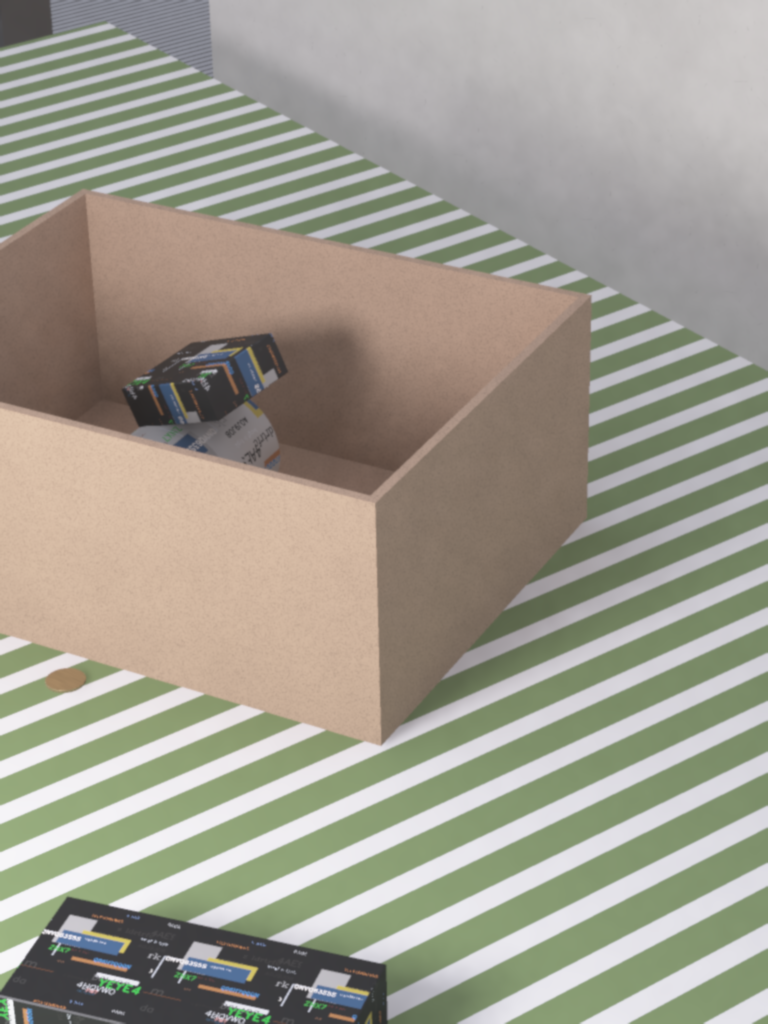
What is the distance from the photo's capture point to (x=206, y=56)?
5044 mm

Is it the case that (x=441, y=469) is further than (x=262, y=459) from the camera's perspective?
No

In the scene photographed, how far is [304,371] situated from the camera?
1870mm

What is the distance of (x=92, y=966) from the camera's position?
1362 millimetres

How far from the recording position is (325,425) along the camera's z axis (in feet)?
6.182

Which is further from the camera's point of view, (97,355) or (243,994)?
(97,355)

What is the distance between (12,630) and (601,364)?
54.6cm

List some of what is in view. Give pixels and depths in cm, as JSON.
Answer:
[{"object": "coin", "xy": [65, 680], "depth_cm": 165.7}]

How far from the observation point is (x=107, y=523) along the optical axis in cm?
161.6

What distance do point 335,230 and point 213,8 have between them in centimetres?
61.7

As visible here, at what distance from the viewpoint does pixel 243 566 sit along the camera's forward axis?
1579mm

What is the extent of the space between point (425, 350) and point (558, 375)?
131 millimetres

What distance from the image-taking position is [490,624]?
170.6 cm

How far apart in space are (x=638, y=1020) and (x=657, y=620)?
1.260 feet

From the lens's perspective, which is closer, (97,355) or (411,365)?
(411,365)

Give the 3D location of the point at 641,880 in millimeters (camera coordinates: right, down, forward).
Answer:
(144, 206, 1478)

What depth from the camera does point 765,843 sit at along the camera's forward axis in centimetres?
150.4

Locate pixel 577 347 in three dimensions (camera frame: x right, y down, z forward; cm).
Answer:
(12.7, -10.8, 173.1)
